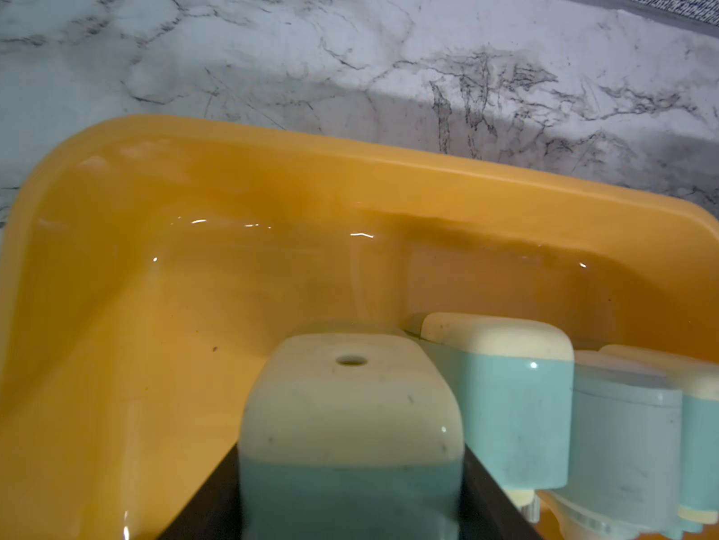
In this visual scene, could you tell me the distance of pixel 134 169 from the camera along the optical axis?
127 millimetres

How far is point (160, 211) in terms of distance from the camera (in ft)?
0.53

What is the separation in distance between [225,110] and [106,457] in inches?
7.82

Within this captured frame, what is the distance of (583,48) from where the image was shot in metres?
0.25

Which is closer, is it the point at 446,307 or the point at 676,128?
the point at 446,307

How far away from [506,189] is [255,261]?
5.58 inches

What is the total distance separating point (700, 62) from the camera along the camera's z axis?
0.922 feet

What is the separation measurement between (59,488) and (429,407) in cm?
17.7

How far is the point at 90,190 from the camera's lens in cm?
11.8

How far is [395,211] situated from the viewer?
0.18 meters

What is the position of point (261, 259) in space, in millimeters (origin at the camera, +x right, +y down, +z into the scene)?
(-59, -6, 180)

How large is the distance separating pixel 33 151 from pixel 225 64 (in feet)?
0.39

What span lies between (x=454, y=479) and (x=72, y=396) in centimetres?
17.0

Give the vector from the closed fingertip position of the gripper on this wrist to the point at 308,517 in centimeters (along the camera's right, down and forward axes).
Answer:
(-0.6, -0.3, -3.2)

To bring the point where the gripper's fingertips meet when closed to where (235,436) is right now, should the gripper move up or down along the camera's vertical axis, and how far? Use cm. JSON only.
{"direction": "down", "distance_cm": 3.9}

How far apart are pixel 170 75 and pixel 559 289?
0.29 m

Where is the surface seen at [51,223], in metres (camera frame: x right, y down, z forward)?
(-0.117, -0.016, 0.108)

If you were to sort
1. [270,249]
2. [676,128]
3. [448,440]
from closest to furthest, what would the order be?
[448,440] → [270,249] → [676,128]

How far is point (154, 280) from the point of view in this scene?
0.17 metres

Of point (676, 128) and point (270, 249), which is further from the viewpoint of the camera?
point (676, 128)

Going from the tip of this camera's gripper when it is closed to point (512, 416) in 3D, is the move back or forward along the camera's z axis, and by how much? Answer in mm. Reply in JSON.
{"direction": "forward", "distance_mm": 30}

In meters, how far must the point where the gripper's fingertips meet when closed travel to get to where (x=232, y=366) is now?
0.10

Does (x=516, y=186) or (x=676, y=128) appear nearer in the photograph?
(x=516, y=186)

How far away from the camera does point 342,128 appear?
20.5 centimetres

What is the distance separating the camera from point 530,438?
0.412 ft

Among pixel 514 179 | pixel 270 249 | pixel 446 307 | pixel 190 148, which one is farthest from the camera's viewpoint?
pixel 446 307

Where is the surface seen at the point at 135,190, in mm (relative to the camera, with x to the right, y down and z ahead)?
(-107, -35, 139)
